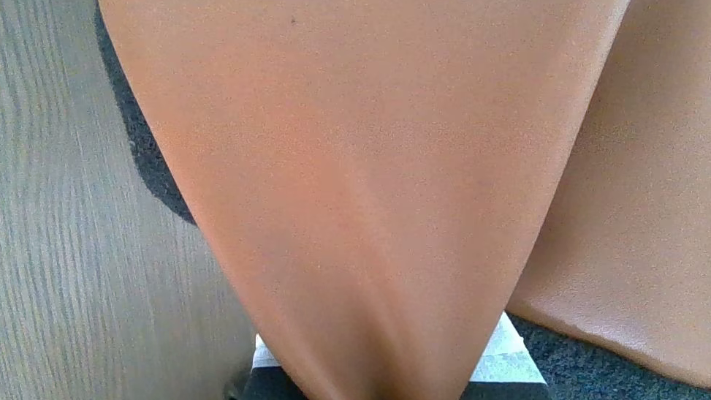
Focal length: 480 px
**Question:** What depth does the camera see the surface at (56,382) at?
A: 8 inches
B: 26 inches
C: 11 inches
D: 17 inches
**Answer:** D: 17 inches

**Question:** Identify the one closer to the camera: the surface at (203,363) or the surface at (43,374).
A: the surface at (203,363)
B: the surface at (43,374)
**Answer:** B: the surface at (43,374)

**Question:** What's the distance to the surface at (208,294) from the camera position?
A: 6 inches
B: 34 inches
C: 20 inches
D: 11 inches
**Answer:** C: 20 inches

